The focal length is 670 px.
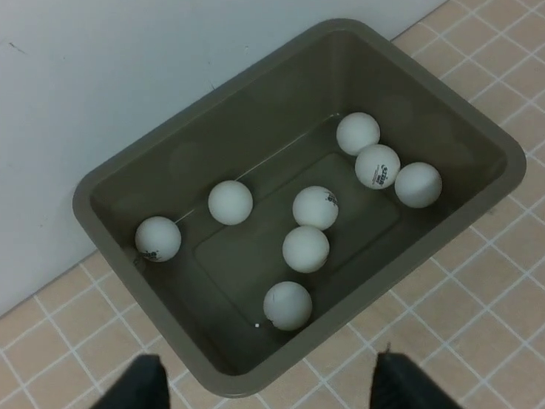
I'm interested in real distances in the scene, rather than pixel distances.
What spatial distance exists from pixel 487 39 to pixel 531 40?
44 millimetres

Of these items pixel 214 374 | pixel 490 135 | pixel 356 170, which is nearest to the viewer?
pixel 214 374

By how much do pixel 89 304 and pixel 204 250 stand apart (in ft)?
0.369

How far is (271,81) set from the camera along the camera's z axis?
0.589 metres

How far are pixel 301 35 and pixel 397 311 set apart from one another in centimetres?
25.5

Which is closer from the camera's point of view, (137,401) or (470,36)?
(137,401)

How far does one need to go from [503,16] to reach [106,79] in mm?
453

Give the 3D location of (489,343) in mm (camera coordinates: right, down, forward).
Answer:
(175, 113, 543)

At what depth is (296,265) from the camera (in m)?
0.566

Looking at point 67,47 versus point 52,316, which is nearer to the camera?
point 67,47

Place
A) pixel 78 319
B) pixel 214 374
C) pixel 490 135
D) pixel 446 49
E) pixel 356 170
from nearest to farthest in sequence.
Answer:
1. pixel 214 374
2. pixel 490 135
3. pixel 78 319
4. pixel 356 170
5. pixel 446 49

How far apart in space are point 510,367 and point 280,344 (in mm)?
183

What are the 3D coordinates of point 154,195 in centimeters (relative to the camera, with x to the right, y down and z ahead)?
(-10.4, -0.8, 58.5)

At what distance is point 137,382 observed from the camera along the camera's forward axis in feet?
0.330

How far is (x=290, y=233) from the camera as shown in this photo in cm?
57.4

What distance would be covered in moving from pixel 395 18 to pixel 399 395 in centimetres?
64.6

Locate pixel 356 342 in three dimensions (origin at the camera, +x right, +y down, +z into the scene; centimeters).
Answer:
(7.0, 11.5, 55.1)

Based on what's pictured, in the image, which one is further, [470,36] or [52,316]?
[470,36]

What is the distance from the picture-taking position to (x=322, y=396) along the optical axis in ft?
1.734

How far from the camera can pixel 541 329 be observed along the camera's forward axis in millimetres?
546

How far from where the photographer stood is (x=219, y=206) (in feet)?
1.952

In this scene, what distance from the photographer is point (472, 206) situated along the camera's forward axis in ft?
1.666

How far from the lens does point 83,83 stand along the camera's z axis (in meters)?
0.482
